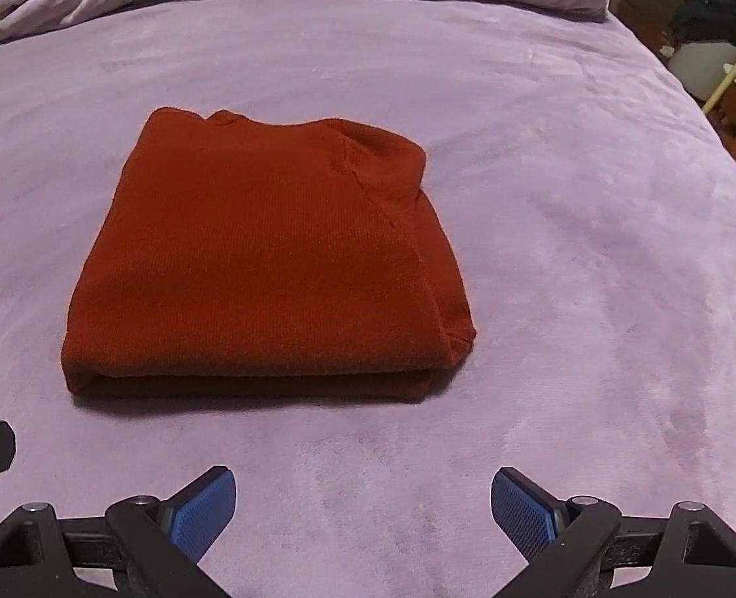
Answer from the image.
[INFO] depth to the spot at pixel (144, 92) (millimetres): 504
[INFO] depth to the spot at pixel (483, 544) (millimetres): 217
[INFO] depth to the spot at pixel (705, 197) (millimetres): 427
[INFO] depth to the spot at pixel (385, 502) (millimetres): 231
